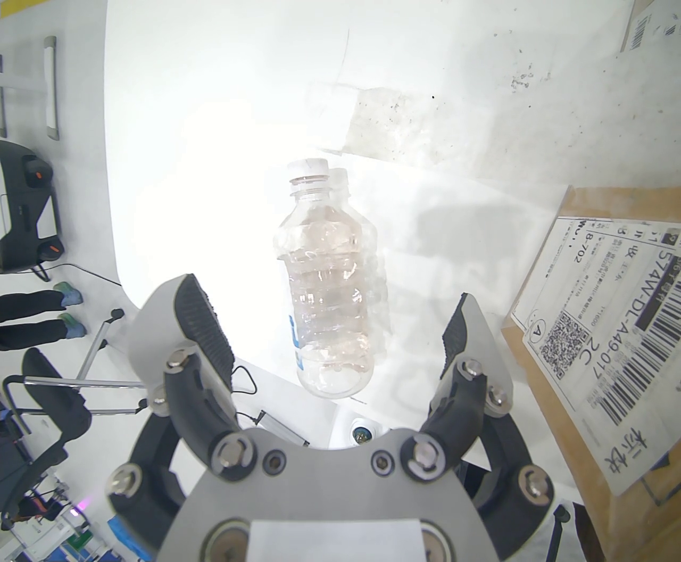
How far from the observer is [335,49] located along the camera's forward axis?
0.584 ft

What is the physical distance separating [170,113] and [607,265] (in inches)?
13.87

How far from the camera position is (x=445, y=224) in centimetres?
19.2

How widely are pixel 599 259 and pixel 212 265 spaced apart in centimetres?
31.3

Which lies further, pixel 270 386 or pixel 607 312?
pixel 270 386

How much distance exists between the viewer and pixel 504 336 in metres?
0.185

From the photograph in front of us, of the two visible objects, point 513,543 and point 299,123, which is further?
point 299,123

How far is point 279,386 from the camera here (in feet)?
3.843

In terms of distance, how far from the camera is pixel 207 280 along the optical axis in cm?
29.4

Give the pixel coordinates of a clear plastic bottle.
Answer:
(319, 257)

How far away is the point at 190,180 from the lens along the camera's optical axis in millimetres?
257

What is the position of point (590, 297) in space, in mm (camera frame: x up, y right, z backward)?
(-7, 119, -109)

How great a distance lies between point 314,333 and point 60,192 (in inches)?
73.70

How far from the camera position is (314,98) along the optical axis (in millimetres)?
194

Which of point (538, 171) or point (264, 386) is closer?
point (538, 171)

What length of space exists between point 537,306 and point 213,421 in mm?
184

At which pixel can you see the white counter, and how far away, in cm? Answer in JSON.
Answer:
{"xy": [212, 133], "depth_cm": 23.3}

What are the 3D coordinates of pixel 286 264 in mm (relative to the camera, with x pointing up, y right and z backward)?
(13, -31, -176)

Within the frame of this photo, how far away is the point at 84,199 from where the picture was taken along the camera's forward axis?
1204mm
